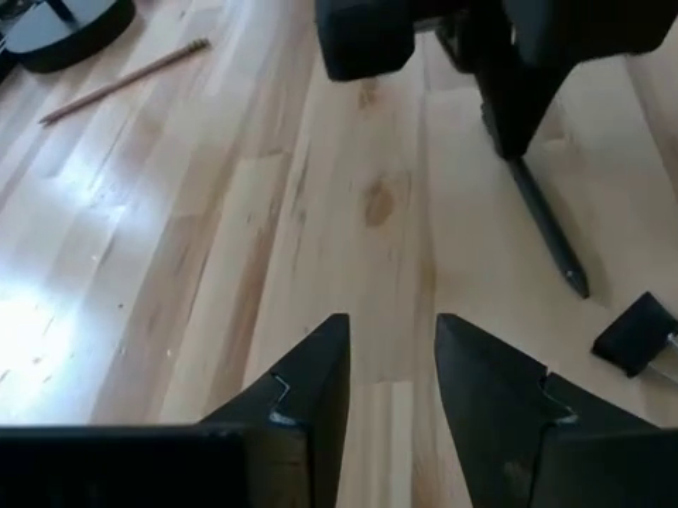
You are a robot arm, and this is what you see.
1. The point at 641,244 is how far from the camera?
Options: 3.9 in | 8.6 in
8.6 in
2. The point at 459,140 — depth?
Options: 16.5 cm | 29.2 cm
29.2 cm
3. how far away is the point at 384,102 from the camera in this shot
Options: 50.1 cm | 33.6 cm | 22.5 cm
33.6 cm
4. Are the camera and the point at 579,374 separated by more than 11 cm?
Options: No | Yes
Yes
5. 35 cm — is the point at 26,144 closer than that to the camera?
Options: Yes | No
No
